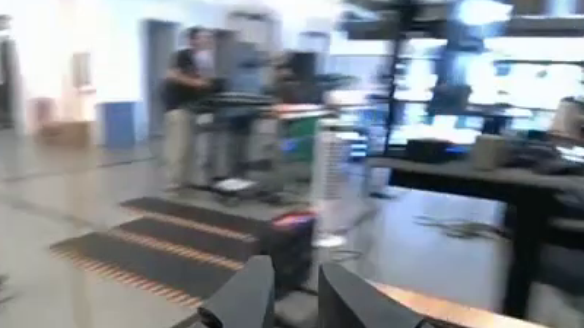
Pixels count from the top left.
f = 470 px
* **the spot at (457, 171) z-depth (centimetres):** 110
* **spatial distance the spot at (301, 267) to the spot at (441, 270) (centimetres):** 97
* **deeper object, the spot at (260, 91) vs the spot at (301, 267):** spot at (260, 91)
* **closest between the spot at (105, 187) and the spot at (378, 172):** spot at (378, 172)
